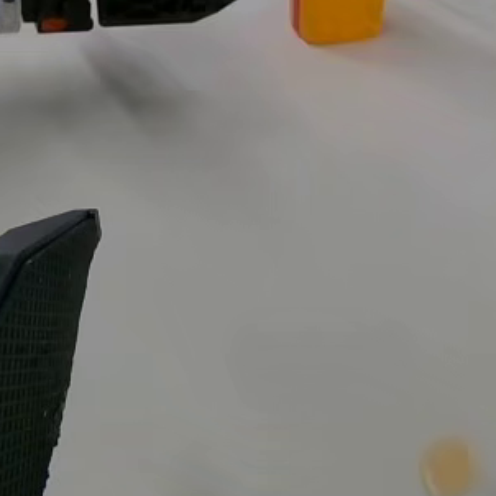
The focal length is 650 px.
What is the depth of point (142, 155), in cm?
31.7
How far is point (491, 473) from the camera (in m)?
0.187
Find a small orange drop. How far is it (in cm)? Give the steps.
Position in the image: (449, 467)
Endpoints: (421, 468), (475, 468)
Apparent size = 475 - 421 = 54 px
Physical size ≈ 1.6 cm
Depth = focal length × physical size / apparent size = 650 × 1.6 / 54 = 19.3 cm
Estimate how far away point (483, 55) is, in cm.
39.1
